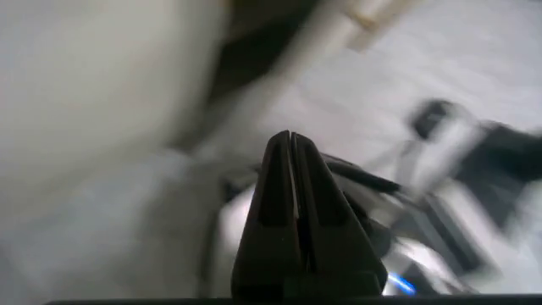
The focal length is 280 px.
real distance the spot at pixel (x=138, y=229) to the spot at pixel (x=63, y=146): 0.354 meters
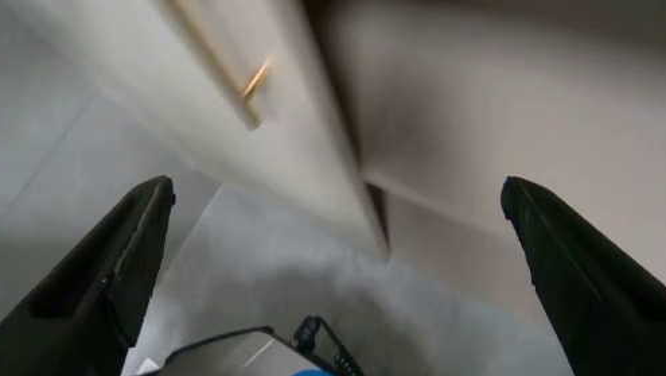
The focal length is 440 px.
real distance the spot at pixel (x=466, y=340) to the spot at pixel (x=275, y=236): 0.413 meters
